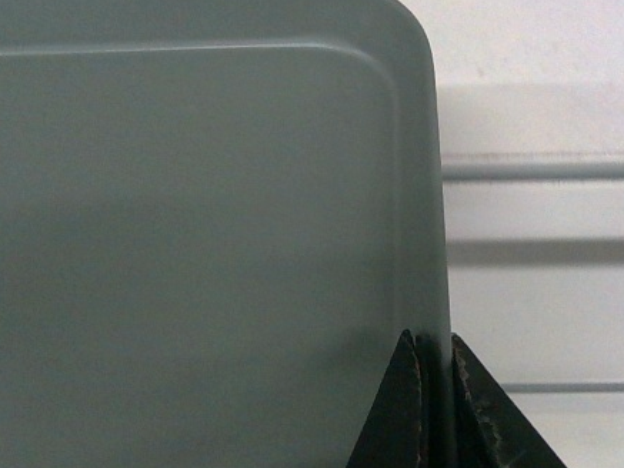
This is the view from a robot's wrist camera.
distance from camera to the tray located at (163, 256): 0.12 meters.
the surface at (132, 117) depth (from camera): 0.15 meters.
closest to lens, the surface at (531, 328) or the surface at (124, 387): The surface at (124, 387).
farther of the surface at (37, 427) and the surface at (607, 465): The surface at (607, 465).
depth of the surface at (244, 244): 0.12 meters.
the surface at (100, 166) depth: 0.14 meters.
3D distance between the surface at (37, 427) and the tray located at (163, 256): 0.04 meters.
